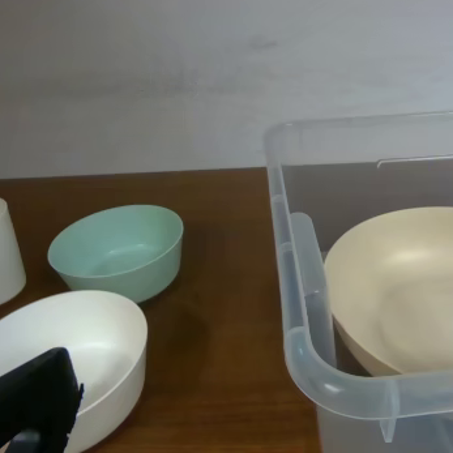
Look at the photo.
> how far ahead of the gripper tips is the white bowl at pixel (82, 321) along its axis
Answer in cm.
17.8 cm or so.
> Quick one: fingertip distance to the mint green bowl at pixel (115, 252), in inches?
Close to 14.8 in.
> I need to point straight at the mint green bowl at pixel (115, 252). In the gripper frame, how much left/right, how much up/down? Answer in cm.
Shift 17.2 cm left and 14.8 cm down.
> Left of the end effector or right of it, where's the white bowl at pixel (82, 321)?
Left, no doubt.
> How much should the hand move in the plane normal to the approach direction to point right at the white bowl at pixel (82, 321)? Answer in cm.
Shift 15.0 cm left and 13.5 cm down.
